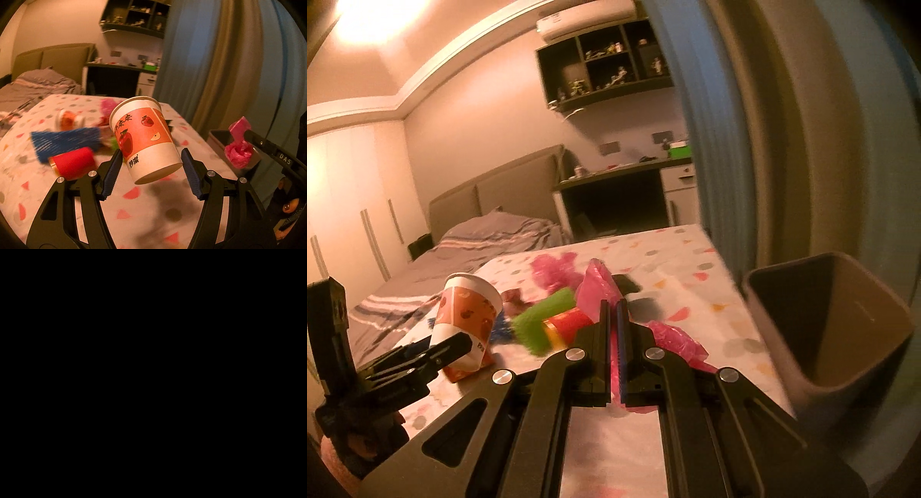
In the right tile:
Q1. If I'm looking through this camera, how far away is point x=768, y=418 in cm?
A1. 4.5 centimeters

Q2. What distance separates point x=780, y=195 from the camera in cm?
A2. 39.6 centimeters

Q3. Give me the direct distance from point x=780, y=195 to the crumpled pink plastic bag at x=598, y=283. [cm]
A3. 46.4 centimeters

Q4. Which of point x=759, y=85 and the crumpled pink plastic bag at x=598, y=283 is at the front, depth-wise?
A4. the crumpled pink plastic bag at x=598, y=283

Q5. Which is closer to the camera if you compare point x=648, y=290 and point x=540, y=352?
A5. point x=540, y=352

